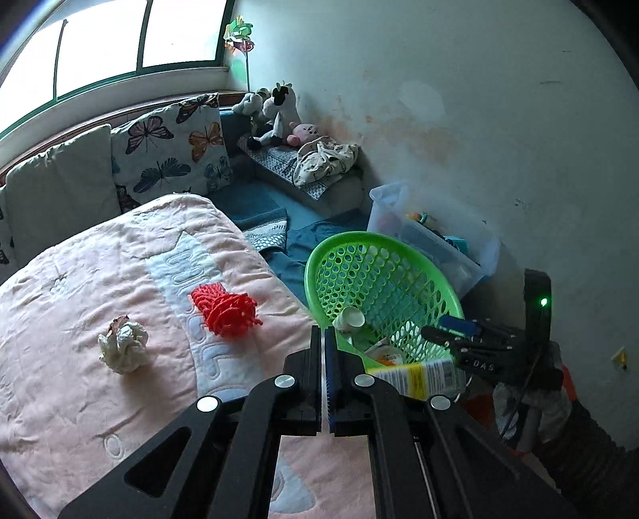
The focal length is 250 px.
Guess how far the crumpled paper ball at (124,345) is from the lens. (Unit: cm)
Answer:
17.5 centimeters
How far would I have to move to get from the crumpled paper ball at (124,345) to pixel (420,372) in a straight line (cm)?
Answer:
28.5 centimeters
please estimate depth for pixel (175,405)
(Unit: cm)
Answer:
18.6 centimeters
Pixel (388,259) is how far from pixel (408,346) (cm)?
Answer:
17.7 centimeters
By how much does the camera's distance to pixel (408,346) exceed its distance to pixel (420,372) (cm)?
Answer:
24.7 centimeters
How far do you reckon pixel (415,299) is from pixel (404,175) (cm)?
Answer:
65.9 centimeters
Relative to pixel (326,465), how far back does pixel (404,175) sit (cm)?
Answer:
73.0 centimeters
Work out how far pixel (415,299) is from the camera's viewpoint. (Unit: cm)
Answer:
45.2 centimeters
